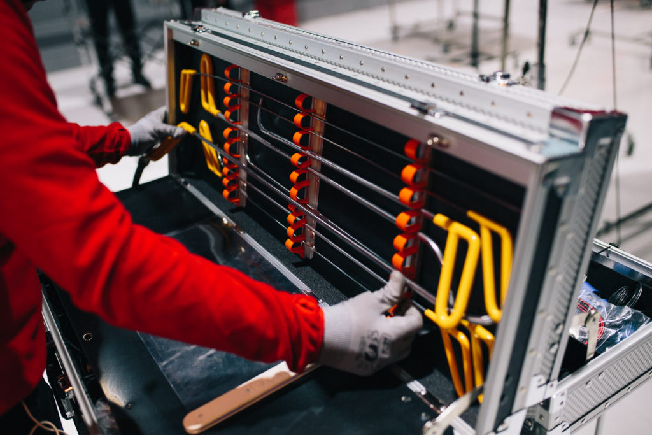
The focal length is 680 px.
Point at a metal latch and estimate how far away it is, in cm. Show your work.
Position in the image: (498, 79)
Endpoints: (480, 76), (517, 82)
Apparent size = √((517 - 480)² + (82 - 76)²) = 37 px
True size ≈ 6.0 cm
Distance from the camera = focal length × true size / apparent size = 680 × 6.0 / 37 = 110.3 cm
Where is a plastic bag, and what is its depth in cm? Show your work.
Position in the image: (607, 320)
Endpoints: (577, 300), (632, 333)
Apparent size = √((632 - 577)² + (333 - 300)²) = 64 px
True size ≈ 12.6 cm
Distance from the camera = focal length × true size / apparent size = 680 × 12.6 / 64 = 133.9 cm
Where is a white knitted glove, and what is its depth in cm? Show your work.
Position in the image: (369, 330)
Endpoints: (321, 363), (411, 306)
Apparent size = √((411 - 321)² + (363 - 306)²) = 107 px
True size ≈ 17.1 cm
Distance from the camera = focal length × true size / apparent size = 680 × 17.1 / 107 = 108.7 cm
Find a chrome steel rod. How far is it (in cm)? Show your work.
Position in the image: (333, 228)
Endpoints: (195, 134), (492, 322)
Apparent size = √((492 - 195)² + (322 - 134)²) = 352 px
True size ≈ 65.3 cm
Distance from the camera = focal length × true size / apparent size = 680 × 65.3 / 352 = 126.1 cm
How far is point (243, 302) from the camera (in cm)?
95.5
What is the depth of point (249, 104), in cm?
157.8
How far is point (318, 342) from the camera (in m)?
1.05
